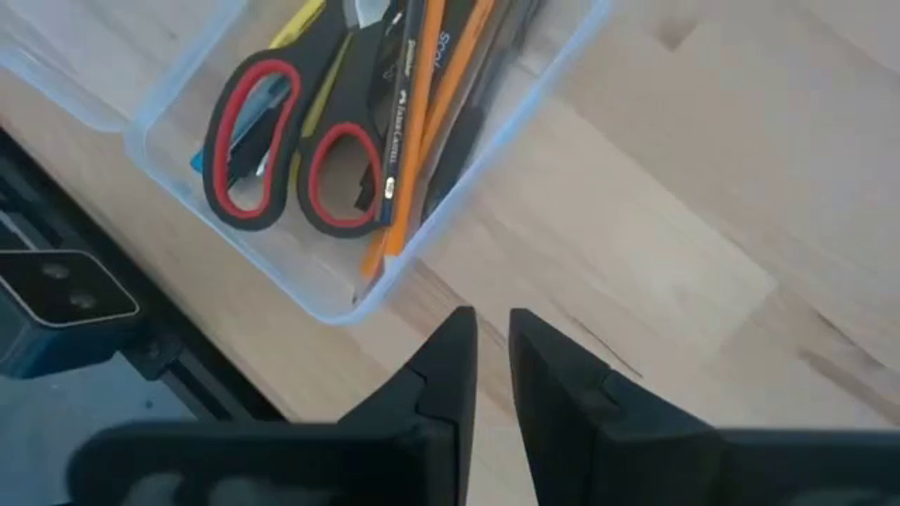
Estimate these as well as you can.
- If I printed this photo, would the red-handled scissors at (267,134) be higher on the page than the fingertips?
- yes
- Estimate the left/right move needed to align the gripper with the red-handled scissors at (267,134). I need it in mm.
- 91 mm to the left
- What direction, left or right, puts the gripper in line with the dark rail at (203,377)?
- left
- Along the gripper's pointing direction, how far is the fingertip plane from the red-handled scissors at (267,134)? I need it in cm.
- about 10.9 cm
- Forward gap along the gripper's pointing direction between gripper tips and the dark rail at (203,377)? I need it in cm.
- about 7.5 cm
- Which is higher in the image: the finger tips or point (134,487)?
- the finger tips
